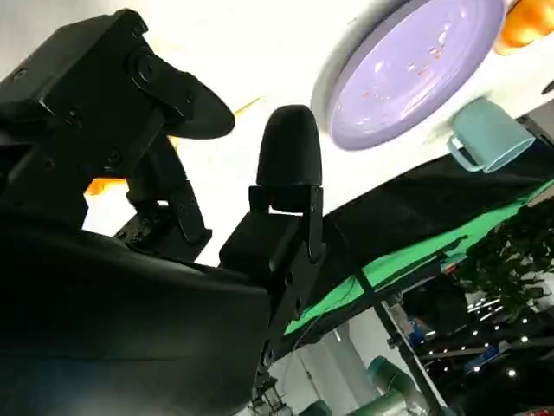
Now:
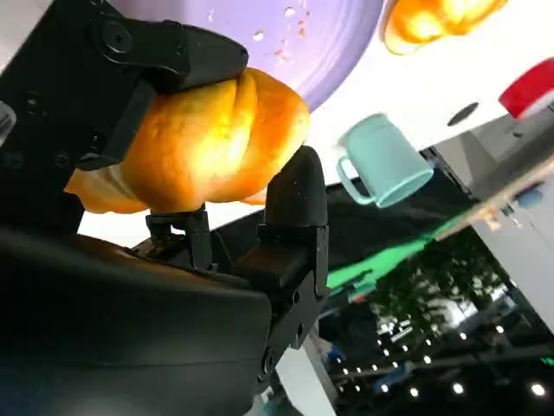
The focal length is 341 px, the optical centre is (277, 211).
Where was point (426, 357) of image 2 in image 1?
[522, 336]
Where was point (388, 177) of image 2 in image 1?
[494, 147]
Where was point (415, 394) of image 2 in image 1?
[511, 374]
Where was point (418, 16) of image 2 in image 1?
[523, 30]
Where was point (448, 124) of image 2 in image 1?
[542, 92]
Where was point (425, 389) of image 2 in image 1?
[522, 369]
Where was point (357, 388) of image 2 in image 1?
[445, 369]
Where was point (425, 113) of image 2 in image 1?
[520, 89]
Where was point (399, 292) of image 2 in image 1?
[487, 266]
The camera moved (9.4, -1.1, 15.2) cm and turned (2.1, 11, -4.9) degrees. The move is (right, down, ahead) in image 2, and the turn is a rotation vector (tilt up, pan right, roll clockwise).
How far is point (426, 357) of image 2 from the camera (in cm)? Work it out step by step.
Match in image 1: (522, 336)
Lens distortion: small
Without the rotation = (522, 336) rotated by (-2.1, -11, 4.9) degrees = (426, 353)
Parallax in y = 353 - 357 = -4 px, too small to triangulate
Depth: about 418.1 cm
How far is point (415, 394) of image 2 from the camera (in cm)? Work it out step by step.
Match in image 1: (511, 374)
Lens distortion: small
Without the rotation = (511, 374) rotated by (-2.1, -11, 4.9) degrees = (415, 388)
Parallax in y = 388 - 394 = -6 px, too small to triangulate
Depth: about 434.4 cm
